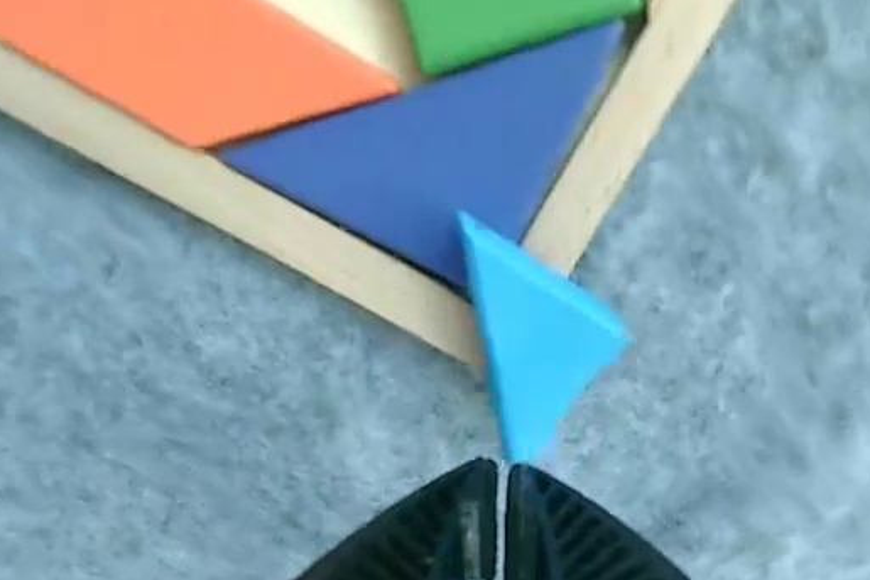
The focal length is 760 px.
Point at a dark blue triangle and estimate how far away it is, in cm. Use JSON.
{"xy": [473, 142], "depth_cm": 12.0}
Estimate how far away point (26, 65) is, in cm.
11.7
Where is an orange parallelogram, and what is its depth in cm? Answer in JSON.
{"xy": [117, 12], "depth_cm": 11.3}
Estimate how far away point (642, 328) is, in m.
0.138
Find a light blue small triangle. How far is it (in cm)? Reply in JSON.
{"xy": [549, 337], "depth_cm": 12.2}
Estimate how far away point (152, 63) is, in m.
0.115
